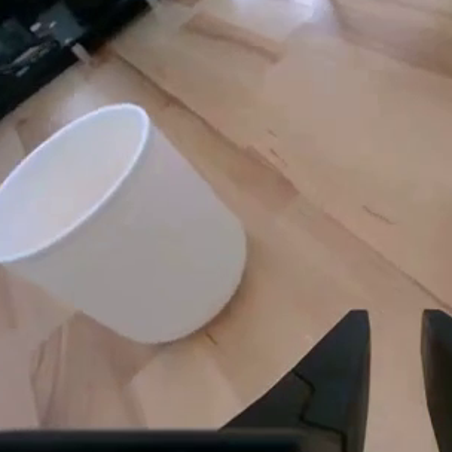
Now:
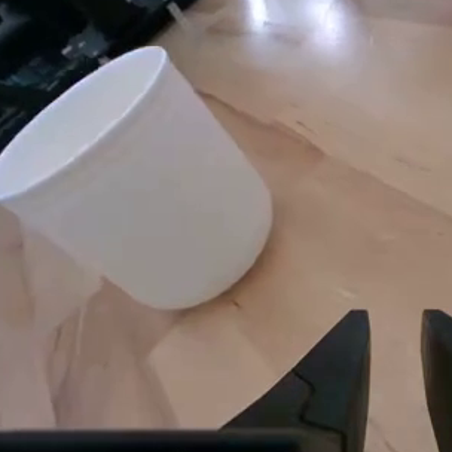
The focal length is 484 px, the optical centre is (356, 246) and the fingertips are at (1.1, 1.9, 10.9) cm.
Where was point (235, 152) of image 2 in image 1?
[212, 200]
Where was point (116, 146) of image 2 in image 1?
[108, 216]
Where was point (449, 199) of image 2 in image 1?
[406, 256]
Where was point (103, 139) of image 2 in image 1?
[96, 212]
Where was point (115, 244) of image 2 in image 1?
[103, 296]
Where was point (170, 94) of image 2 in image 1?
[153, 159]
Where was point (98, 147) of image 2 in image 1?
[92, 220]
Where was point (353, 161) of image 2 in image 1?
[322, 203]
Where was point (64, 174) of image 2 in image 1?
[61, 243]
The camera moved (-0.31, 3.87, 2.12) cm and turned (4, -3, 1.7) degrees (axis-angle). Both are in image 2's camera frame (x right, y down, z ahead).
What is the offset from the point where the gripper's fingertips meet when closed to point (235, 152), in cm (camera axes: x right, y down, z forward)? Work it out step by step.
Match in image 1: (212, 200)
Lens distortion: small
Without the rotation = (212, 200) rotated by (-4, 3, -1.7) degrees = (239, 238)
Shift in y = 238 − 152 = 86 px
Pixels from centre = 238 − 246 = -8 px
Depth = (focal length × move down − pixels from centre × move ahead) / shift = (484 × 3.87 − (-8) × 2.12) / 86 = (1873.08 − (-16.96)) / 86 = 1890.04 / 86 = 22.0 cm
Right of the camera = (x − centre x) × depth / focal length = (235 − 356) × 22.0 / 484 = -5.5 cm
Down from the camera = (y − centre y) × depth / focal length = (152 − 246) × 22.0 / 484 = -4.3 cm
Offset = (right, down, depth) − fingertips = (-5.5, -4.3, 22.0) − (1.1, 1.9, 10.9) = (-6.6, -6.2, 11.1) cm
Is that point where the fingertips would close? no
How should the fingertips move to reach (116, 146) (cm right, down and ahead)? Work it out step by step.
Match in image 1: (108, 216)
Lens distortion: small
Without the rotation = (108, 216) rotated by (-4, 3, -1.7) degrees = (139, 257)
Shift in y = 257 − 146 = 111 px
Pixels from centre = 257 − 246 = 11 px
Depth = (focal length × move down − pixels from centre × move ahead) / shift = (484 × 3.87 − 11 × 2.12) / 111 = (1873.08 − 23.32) / 111 = 1849.76 / 111 = 16.7 cm
Right of the camera = (x − centre x) × depth / focal length = (116 − 356) × 16.7 / 484 = -8.3 cm
Down from the camera = (y − centre y) × depth / focal length = (146 − 246) × 16.7 / 484 = -3.5 cm
Offset = (right, down, depth) − fingertips = (-8.3, -3.5, 16.7) − (1.1, 1.9, 10.9) = (-9.4, -5.4, 5.8) cm
Is that point where the fingertips would close? no
